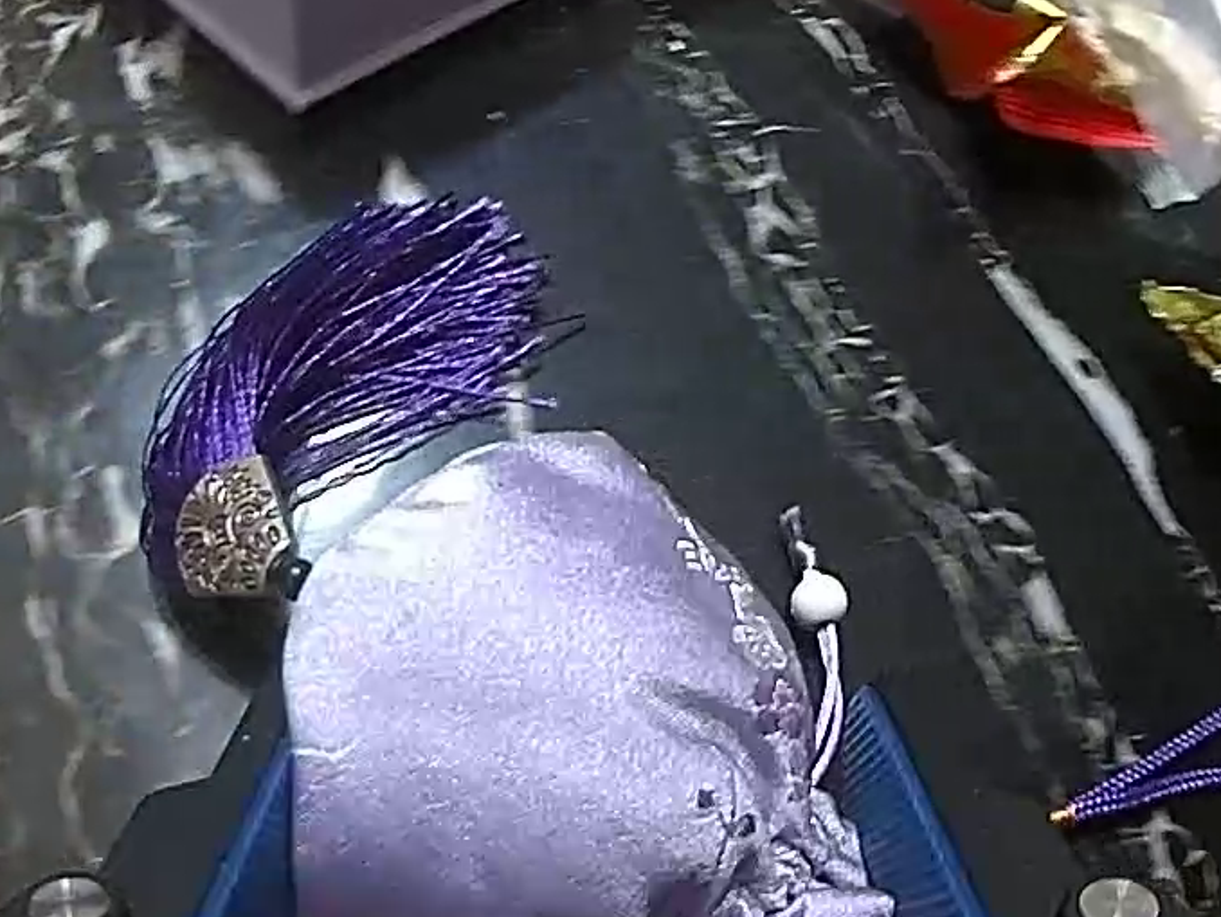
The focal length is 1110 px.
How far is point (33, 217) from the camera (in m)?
0.173
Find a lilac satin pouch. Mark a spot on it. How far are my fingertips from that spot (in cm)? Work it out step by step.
Where the fingertips would meet: pixel (577, 689), depth ≈ 13.1 cm
Lilac satin pouch: pixel (560, 820), depth ≈ 9.3 cm
Forward = object depth - fingertip depth = 9.3 - 13.1 = -3.8 cm
Right of the fingertips ≈ -0.1 cm
Down from the fingertips ≈ 0.2 cm
Straight-line distance = sqrt(forward^2 + right^2 + down^2) = sqrt((-3.8)^2 + (-0.1)^2 + 0.2^2) = 3.8 cm
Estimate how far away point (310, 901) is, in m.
0.096
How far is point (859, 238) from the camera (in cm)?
19.3
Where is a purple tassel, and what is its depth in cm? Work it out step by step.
Location: (400, 332)
Opposite edges: (251, 292), (385, 463)
Apparent size = sqrt((385 - 251)^2 + (463 - 292)^2) = 217 px
True size ≈ 3.0 cm
Distance = focal length * true size / apparent size = 1110 * 3.0 / 217 = 15.3 cm
